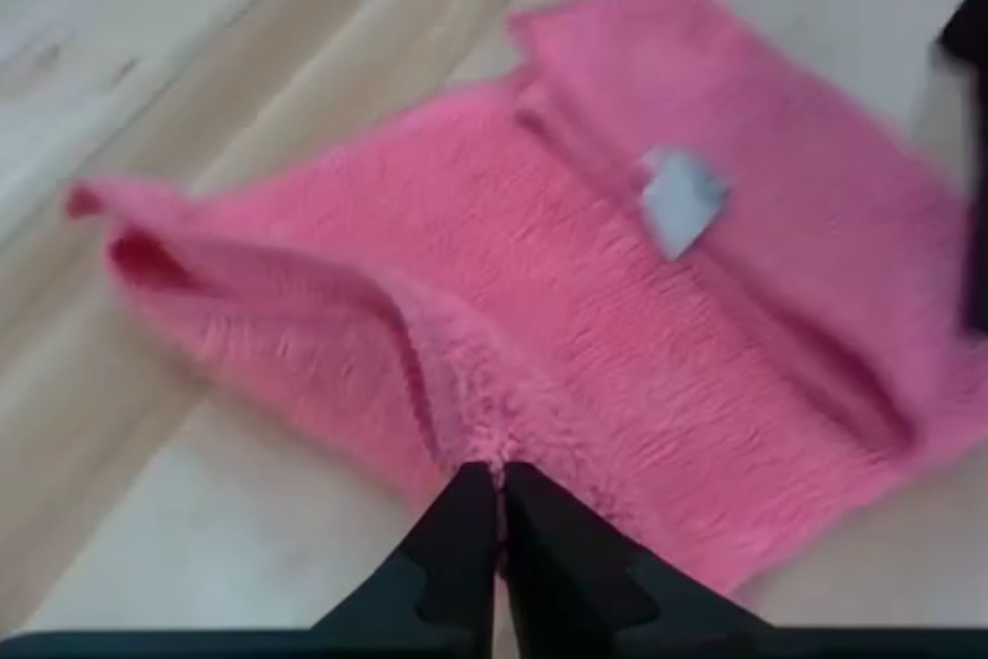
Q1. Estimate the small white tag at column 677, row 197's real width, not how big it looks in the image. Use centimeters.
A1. Best guess: 2.4cm.

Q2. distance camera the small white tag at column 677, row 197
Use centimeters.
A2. It's 18.3cm away.

